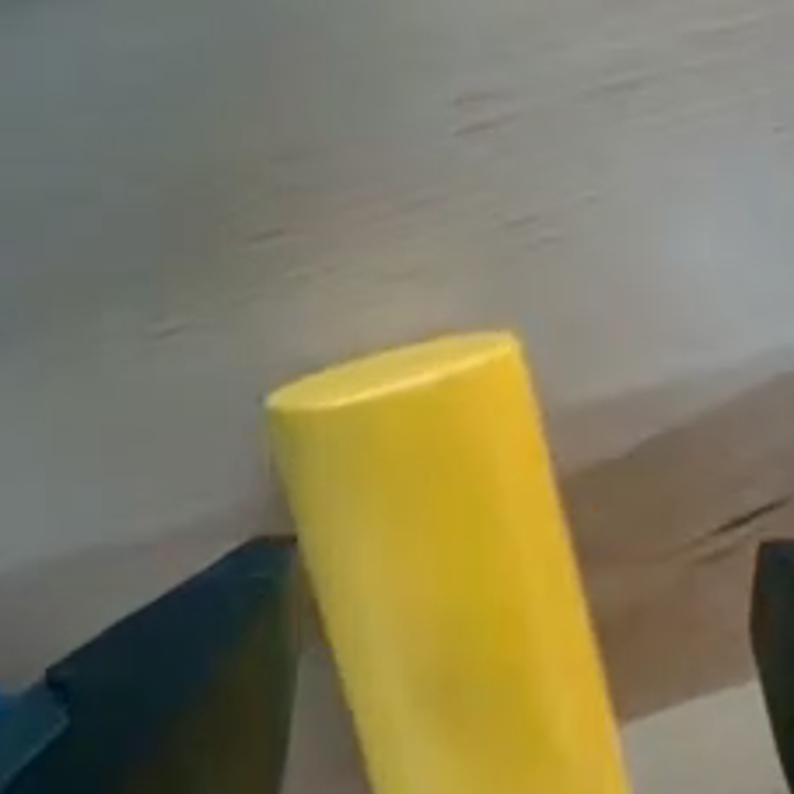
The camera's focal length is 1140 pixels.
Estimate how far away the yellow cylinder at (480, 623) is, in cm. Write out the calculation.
Real span ≈ 2.9 cm
Opposite edges: (334, 660), (585, 597)
Span in the image = √((585 − 334)² + (660 − 597)²) = 259 px
Distance = focal length × real span / span in the image = 1140 × 2.9 / 259 = 12.8 cm
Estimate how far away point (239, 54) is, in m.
0.137
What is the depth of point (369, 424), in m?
0.119
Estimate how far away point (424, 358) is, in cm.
12.9
